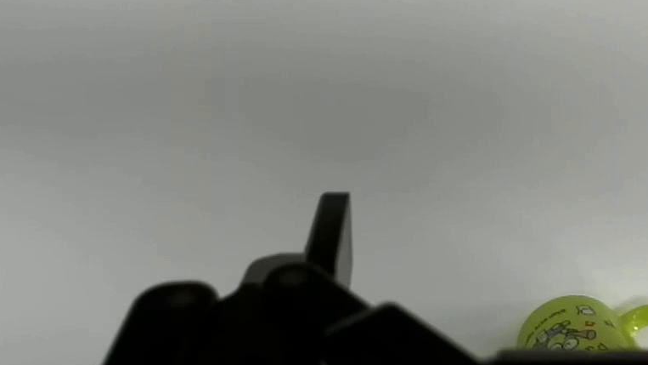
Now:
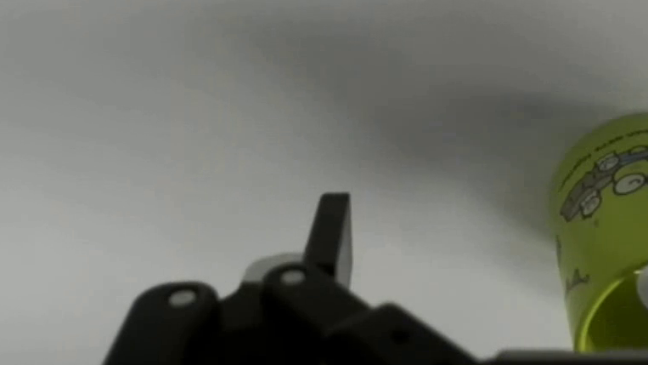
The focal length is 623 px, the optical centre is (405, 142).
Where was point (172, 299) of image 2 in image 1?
on the gripper
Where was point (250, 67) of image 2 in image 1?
hidden
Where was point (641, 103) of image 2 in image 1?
[552, 294]
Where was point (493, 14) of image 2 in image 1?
[461, 269]
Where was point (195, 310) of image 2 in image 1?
on the gripper
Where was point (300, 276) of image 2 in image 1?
on the gripper
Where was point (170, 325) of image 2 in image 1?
on the gripper
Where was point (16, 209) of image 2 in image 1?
out of view
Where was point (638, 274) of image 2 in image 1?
out of view
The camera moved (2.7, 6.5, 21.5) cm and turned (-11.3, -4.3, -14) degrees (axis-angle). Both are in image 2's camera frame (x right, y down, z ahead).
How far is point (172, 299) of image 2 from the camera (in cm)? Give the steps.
Same point in image 1: it moves with the camera, so can't triangulate
Depth ~ 10.6 cm
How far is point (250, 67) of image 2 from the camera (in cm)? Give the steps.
Same point in image 1: hidden, so can't triangulate
Depth ~ 27.1 cm
